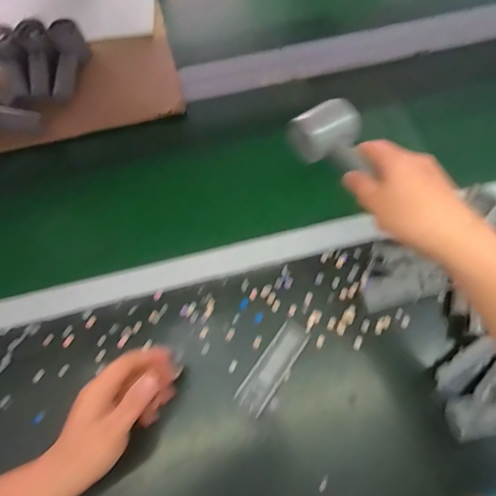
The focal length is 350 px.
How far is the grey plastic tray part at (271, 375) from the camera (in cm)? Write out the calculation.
Edge pixels: (303, 327), (244, 410)
Real size ≈ 11.8 cm
Apparent size = sqrt((303 - 244)^2 + (410 - 327)^2) = 102 px
Depth = focal length * real size / apparent size = 350 * 11.8 / 102 = 40.5 cm
